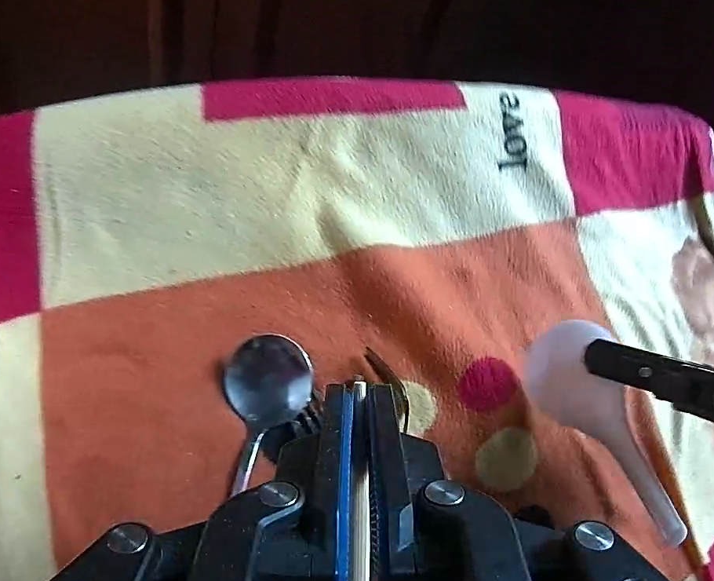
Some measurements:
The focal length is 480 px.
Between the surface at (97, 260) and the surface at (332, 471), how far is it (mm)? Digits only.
195
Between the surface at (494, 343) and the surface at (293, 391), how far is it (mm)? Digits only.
119
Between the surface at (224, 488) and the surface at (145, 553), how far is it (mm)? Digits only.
141
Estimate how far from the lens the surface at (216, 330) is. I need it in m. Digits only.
0.233
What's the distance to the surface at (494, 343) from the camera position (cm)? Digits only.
26.5
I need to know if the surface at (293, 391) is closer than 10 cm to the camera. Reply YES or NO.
NO.
